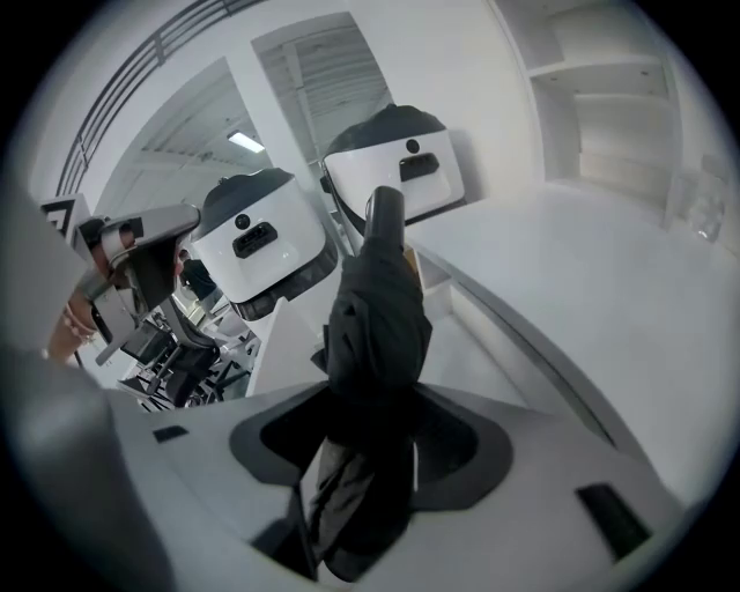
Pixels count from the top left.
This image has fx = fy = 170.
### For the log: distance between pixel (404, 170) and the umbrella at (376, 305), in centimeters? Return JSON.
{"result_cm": 62.4}

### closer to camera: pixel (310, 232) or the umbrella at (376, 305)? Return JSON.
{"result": "umbrella at (376, 305)"}

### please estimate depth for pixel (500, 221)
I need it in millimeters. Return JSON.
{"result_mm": 192}

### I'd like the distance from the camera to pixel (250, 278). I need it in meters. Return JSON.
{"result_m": 0.568}

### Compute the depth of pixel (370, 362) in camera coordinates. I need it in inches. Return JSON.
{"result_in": 3.6}

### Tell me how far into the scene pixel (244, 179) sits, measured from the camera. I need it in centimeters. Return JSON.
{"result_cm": 45.1}

